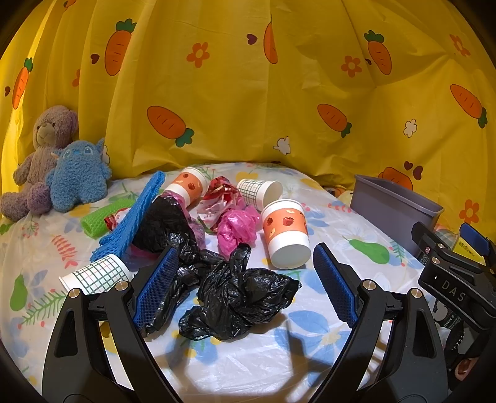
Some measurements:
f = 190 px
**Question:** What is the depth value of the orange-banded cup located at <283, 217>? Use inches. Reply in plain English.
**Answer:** From the viewpoint of this photo, the orange-banded cup located at <283, 217> is 9.8 in away.

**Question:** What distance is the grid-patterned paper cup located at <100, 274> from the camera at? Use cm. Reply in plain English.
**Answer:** The estimated depth of the grid-patterned paper cup located at <100, 274> from the camera is 13.6 cm.

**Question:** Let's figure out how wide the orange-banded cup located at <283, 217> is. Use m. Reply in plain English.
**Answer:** From the image, the width of the orange-banded cup located at <283, 217> is estimated at 0.057 m.

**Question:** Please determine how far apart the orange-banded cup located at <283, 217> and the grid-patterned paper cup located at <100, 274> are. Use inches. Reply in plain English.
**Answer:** The vector from the orange-banded cup located at <283, 217> to the grid-patterned paper cup located at <100, 274> has a length of 9.1 in.

